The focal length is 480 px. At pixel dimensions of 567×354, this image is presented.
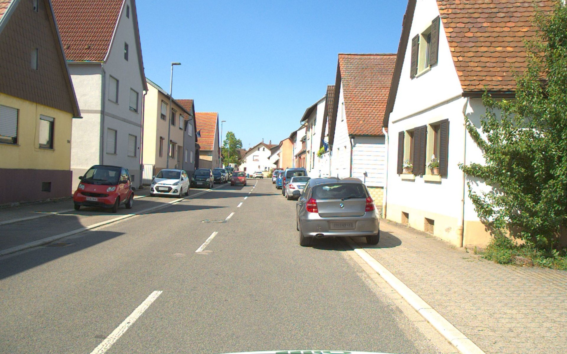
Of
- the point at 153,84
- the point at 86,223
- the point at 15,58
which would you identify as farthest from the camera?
the point at 153,84

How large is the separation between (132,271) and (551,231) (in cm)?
756

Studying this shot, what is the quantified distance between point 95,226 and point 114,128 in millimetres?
14819

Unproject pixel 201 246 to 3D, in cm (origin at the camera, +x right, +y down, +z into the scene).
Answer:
(-186, 147, 1025)

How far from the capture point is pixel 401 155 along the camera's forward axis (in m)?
14.9

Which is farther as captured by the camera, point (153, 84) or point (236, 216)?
point (153, 84)

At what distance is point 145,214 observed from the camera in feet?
56.4

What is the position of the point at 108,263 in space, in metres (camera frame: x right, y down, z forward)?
(-2.99, 1.42, 7.92)

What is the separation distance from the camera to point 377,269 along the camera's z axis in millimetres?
7773

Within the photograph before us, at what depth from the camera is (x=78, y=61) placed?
24.4m

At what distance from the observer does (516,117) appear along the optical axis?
366 inches

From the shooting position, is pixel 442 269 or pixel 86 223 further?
pixel 86 223

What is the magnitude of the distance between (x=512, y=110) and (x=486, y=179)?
4.92 ft

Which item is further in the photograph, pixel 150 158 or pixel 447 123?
pixel 150 158

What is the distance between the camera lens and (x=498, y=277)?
7.14 meters

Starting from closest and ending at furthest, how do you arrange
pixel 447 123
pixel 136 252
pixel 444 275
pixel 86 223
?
pixel 444 275
pixel 136 252
pixel 447 123
pixel 86 223

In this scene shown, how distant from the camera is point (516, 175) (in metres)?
9.27

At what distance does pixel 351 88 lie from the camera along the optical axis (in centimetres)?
2529

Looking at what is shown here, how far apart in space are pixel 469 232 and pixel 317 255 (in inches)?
131

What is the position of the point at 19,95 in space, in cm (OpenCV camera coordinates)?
(-937, -262, 1664)

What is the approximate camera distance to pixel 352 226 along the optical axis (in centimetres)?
978

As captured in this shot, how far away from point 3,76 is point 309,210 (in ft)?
38.8

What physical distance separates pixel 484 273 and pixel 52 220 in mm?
11745
